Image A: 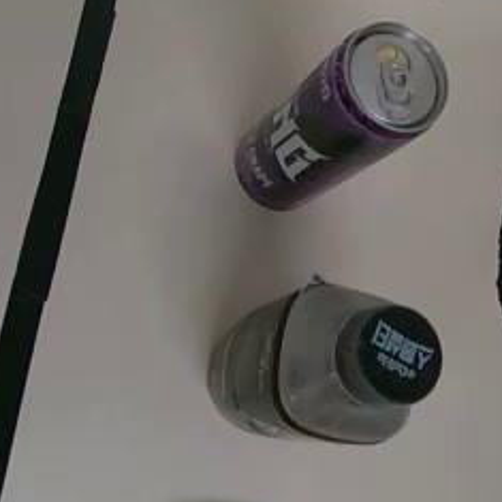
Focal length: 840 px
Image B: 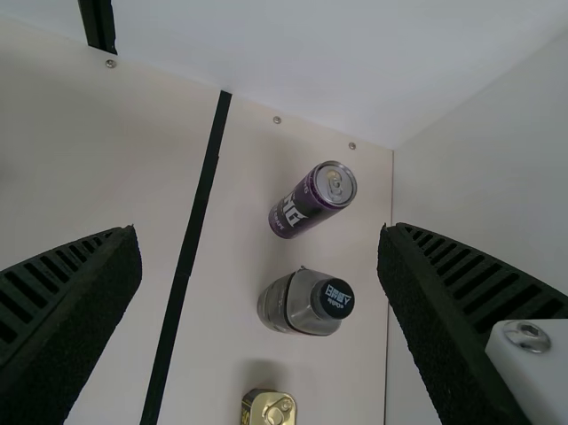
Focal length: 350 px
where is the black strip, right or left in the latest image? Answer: left
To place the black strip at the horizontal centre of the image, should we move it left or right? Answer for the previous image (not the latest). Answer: right
